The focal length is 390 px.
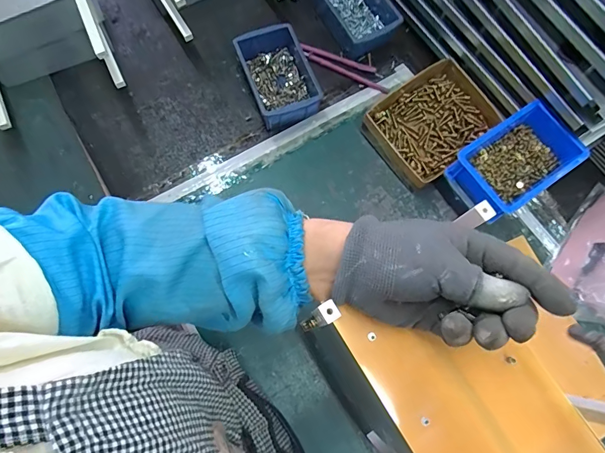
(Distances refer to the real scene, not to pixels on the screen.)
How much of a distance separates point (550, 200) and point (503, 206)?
0.542 ft

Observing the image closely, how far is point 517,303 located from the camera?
24.1 cm

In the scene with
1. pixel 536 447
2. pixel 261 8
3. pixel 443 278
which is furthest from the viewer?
pixel 261 8

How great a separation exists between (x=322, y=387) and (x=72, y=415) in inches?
14.41

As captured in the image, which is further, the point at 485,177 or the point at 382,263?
the point at 485,177

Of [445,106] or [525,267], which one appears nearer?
[525,267]

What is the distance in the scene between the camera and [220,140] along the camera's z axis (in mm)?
600

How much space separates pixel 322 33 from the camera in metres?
0.671

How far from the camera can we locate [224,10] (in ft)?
2.386

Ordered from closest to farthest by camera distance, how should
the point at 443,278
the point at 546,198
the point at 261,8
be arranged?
the point at 443,278
the point at 546,198
the point at 261,8

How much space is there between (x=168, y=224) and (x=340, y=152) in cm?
37.5

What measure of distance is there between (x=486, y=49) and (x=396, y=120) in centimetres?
17.0

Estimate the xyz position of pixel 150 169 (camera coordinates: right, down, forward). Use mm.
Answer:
(-231, -86, 591)

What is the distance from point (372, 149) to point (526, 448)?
0.432 m

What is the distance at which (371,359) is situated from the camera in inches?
11.53

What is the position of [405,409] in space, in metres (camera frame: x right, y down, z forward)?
(0.075, 0.133, 0.284)

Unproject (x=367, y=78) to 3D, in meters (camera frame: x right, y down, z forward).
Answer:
(0.109, -0.248, 0.655)

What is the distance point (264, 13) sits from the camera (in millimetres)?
755

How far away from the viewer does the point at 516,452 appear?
278 millimetres

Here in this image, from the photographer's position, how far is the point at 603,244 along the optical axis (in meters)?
0.557

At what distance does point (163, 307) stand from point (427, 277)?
184mm

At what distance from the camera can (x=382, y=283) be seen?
249mm

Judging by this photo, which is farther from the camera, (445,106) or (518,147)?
(445,106)
